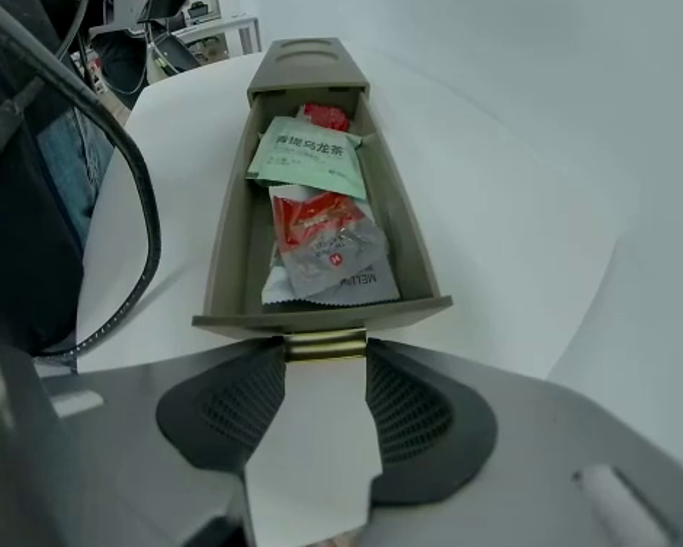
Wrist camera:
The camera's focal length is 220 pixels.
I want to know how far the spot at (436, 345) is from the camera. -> roughly 0.147 m
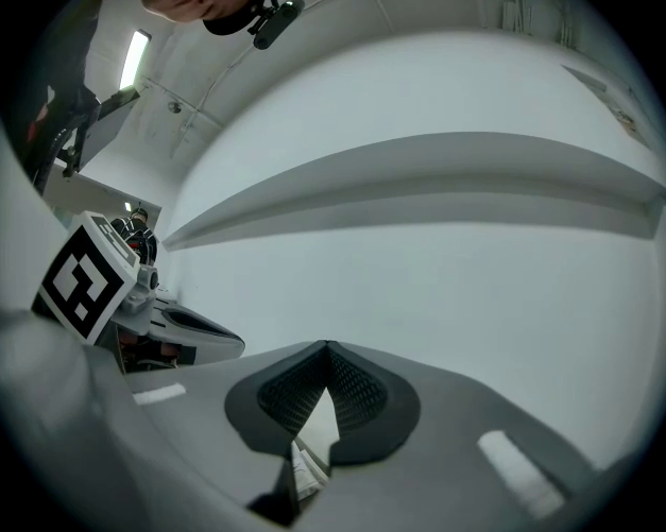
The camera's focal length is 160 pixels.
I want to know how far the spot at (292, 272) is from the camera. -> roughly 0.584 m
